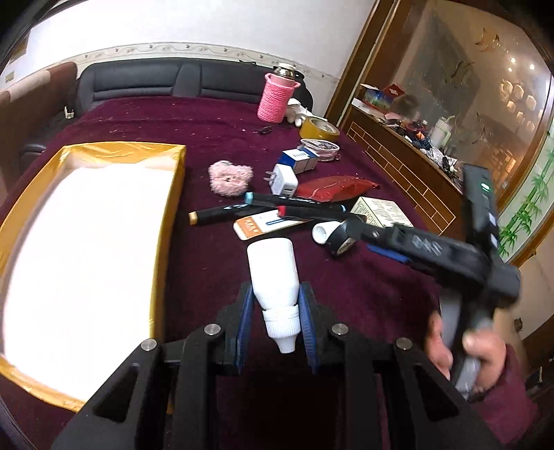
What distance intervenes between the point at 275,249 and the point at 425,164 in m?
1.084

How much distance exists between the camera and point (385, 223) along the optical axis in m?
0.289

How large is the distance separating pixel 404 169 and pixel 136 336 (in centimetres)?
121.1

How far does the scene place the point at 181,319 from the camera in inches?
6.18

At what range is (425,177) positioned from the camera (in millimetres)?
845

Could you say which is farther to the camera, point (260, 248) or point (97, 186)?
point (97, 186)

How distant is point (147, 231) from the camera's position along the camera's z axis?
200 millimetres

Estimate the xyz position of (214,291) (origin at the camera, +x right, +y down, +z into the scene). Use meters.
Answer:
(-0.058, 0.055, 0.186)

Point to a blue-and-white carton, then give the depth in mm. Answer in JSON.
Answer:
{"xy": [300, 160], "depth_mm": 359}

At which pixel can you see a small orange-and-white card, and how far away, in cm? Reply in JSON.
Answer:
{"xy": [256, 225], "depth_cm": 24.1}

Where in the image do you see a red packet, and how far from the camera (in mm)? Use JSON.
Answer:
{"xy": [334, 188], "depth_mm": 305}

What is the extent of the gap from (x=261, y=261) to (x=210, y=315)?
3.57 inches

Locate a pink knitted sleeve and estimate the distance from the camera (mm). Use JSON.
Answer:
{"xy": [275, 99], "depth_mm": 502}

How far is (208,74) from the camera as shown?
1.086 metres

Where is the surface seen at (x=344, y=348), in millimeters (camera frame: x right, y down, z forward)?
(24, 41, 65)

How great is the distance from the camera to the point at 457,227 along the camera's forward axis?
730 mm

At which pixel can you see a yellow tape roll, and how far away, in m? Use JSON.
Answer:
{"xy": [319, 128], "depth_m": 0.505}

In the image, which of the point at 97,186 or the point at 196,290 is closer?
the point at 196,290

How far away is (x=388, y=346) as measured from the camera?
6.4cm

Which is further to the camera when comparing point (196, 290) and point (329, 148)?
point (329, 148)

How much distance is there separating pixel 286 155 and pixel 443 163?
0.944 m

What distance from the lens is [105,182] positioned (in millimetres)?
218

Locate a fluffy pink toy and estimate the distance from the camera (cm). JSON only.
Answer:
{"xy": [230, 179], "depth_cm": 27.1}
